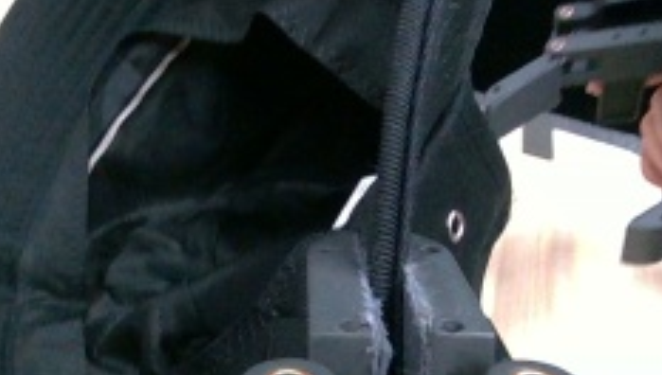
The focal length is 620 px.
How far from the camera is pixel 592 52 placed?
0.265 m

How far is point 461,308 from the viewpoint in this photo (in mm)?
82

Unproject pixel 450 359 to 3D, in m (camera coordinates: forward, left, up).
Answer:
(0.076, -0.015, -0.022)

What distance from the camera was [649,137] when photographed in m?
0.296

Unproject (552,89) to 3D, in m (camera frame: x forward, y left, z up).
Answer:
(0.274, -0.096, 0.042)

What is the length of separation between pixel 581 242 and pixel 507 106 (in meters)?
0.133

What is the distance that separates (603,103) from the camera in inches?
11.23

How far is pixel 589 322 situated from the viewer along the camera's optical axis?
1.024 feet

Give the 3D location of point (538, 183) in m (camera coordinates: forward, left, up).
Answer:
(0.390, -0.129, 0.002)

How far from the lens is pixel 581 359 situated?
0.294 m

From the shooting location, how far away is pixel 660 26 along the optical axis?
0.264 m

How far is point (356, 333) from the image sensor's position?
3.05 inches

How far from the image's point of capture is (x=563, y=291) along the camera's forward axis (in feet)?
1.069
